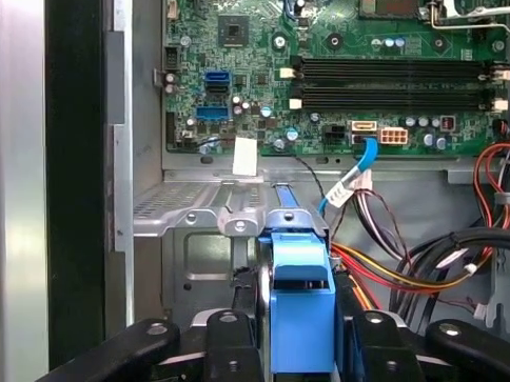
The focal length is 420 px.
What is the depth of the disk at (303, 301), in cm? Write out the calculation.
Real size ≈ 2.1 cm
Edges: (269, 301), (335, 301)
Size in pixels = 335 − 269 = 66 px
Distance = focal length × real size / size in pixels = 420 × 2.1 / 66 = 13.4 cm
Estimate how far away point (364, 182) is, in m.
0.296
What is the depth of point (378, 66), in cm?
29.4
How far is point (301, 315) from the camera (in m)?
0.132
